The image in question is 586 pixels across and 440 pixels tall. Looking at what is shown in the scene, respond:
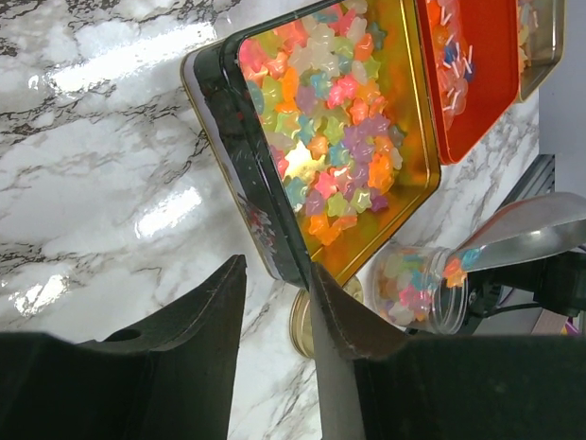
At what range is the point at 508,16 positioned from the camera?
386 mm

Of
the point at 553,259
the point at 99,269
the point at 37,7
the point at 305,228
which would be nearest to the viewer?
the point at 37,7

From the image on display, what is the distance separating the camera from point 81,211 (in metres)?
0.188

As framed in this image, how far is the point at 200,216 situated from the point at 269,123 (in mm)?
74

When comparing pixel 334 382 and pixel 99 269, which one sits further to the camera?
pixel 99 269

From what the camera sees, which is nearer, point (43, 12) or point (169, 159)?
point (43, 12)

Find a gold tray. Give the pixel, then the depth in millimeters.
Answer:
(327, 132), 286 millimeters

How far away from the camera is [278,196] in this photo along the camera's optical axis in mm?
210

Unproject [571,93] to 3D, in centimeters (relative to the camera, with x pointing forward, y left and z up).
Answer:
(64.8, -49.0, 22.3)

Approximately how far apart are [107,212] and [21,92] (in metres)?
0.066

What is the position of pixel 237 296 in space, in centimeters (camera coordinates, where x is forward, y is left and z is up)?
(13.1, 2.0, -2.7)

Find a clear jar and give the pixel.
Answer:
(412, 287)

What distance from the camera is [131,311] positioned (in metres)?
0.213

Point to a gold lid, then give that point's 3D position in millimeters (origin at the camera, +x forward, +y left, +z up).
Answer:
(301, 324), at (298, -7, -84)

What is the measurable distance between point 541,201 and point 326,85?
0.211 metres

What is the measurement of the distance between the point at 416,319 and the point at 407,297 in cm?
2.3

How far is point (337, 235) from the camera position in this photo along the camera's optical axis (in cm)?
30.8

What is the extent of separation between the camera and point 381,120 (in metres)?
0.323

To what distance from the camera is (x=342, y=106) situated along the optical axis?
293 millimetres

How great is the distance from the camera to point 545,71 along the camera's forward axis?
1.658 feet
